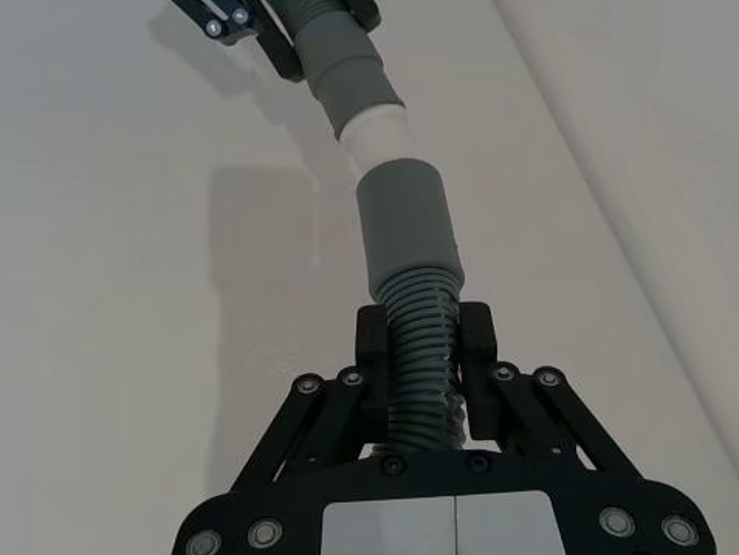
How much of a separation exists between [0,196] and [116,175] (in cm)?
4.4

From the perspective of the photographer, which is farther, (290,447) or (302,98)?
(302,98)

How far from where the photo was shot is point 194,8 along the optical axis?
19.3 centimetres

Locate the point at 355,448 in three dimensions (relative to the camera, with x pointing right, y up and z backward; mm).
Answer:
(-3, -41, -149)

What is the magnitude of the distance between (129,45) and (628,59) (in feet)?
0.96

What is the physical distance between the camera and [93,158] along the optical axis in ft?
0.88

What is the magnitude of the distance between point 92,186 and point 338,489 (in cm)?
20.4

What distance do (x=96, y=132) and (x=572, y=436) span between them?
23.7 cm

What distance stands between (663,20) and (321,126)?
0.21 metres

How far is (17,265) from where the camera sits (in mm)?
243

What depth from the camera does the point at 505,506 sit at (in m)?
0.10

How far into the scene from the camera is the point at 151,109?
28.4cm

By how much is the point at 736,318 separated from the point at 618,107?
0.495 feet

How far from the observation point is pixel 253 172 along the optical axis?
0.29 metres

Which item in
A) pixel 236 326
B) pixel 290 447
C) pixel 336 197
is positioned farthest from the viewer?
pixel 336 197

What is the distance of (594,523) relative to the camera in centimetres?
10.2

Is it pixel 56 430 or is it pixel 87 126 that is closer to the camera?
pixel 56 430

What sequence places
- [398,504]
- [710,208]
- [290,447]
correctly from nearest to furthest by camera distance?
[398,504] < [290,447] < [710,208]

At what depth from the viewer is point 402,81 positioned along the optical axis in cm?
34.4

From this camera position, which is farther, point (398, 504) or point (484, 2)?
point (484, 2)

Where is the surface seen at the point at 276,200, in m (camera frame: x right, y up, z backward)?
(-0.044, 0.037, -0.291)

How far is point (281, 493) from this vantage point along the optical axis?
0.11 metres

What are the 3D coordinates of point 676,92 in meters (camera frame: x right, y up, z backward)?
(0.184, 0.111, -0.350)
